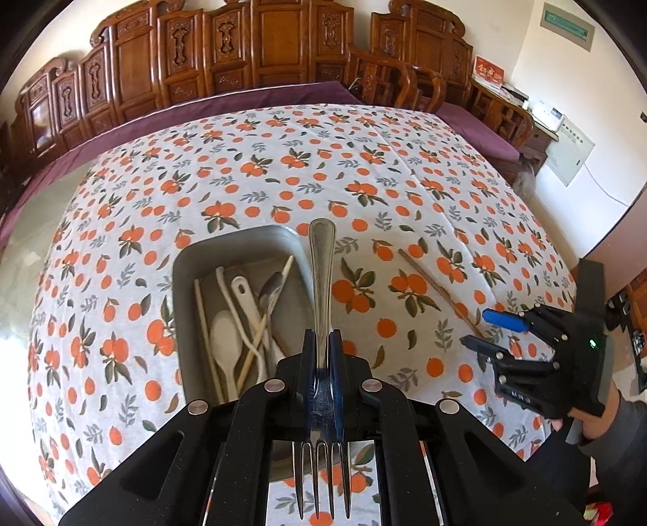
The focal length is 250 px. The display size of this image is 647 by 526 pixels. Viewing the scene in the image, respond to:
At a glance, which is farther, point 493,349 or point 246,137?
point 246,137

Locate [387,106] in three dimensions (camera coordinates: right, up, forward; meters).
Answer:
(0.230, 0.599, 0.714)

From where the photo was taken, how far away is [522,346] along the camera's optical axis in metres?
0.24

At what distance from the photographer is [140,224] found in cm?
28.1

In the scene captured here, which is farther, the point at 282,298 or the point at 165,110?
the point at 165,110

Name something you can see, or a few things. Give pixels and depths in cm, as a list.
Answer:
- grey tray [239, 239]: 22.6 cm
- orange-print cloth [364, 162]: 38.9 cm
- metal fork [322, 267]: 14.5 cm

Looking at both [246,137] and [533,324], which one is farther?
[246,137]

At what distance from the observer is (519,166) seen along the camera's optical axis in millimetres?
896

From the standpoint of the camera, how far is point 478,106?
1006mm

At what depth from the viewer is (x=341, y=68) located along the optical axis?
895mm

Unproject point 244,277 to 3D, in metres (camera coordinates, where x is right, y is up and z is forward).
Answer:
(-0.083, -0.002, 0.252)

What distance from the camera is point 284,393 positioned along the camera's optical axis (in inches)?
2.98

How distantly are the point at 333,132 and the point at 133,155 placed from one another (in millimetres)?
439

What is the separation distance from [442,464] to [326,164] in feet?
1.31

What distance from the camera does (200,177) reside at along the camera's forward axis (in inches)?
13.29

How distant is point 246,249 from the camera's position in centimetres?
24.0

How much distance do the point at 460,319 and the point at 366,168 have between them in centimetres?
27.4

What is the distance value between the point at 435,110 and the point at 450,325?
79.3 centimetres
